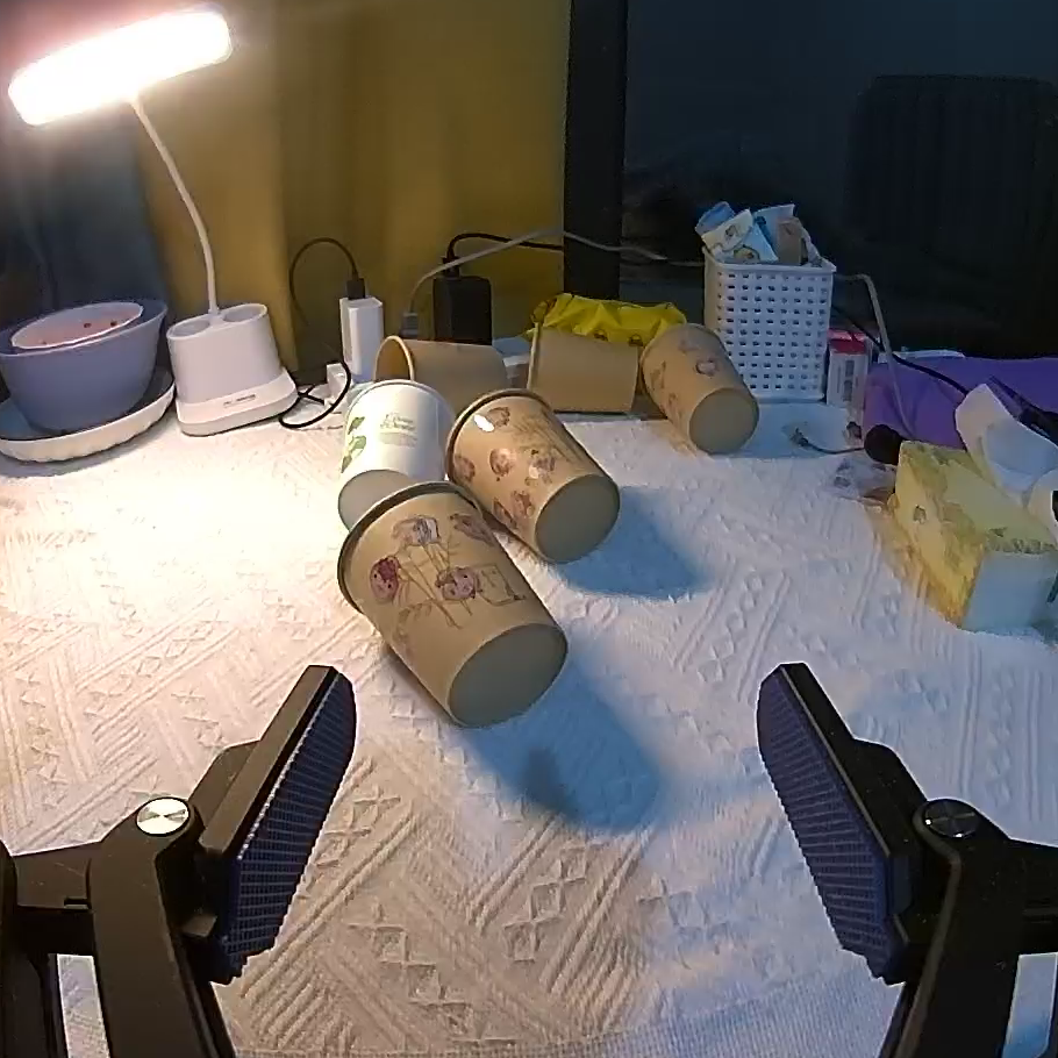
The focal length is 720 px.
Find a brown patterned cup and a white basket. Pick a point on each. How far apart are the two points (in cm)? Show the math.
Brown patterned cup: at (427, 570), depth ≈ 26.6 cm
White basket: at (770, 313), depth ≈ 54.0 cm
Gap across the image ≈ 27.6 cm
Depth gap = 54.0 - 26.6 = 27.4 cm
Distance = √(gap across the image² + depth gap²) = √(27.6² + 27.4²) = 38.9 cm
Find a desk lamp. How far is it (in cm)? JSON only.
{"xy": [227, 365], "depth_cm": 54.5}
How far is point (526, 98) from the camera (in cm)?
51.3
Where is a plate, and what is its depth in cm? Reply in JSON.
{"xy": [7, 429], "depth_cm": 46.3}
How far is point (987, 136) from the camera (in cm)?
77.2
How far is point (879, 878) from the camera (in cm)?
6.6
